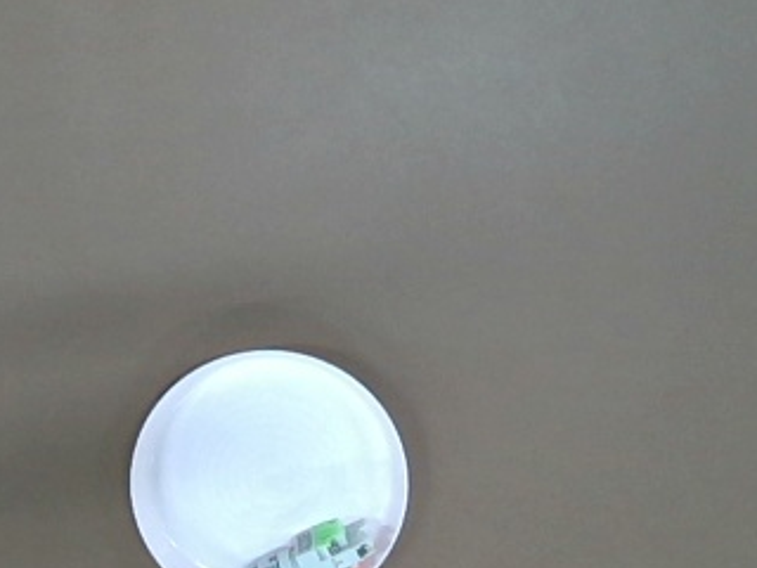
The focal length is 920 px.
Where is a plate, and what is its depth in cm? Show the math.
Location: (270, 443)
Edge pixels: (131, 483), (405, 483)
Apparent span = 405 - 131 = 274 px
True span: about 18.3 cm
Distance from the camera = focal length * true span / apparent span = 920 * 18.3 / 274 = 61.4 cm
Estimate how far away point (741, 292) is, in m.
0.602
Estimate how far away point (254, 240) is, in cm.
60.2
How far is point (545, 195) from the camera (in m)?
0.596
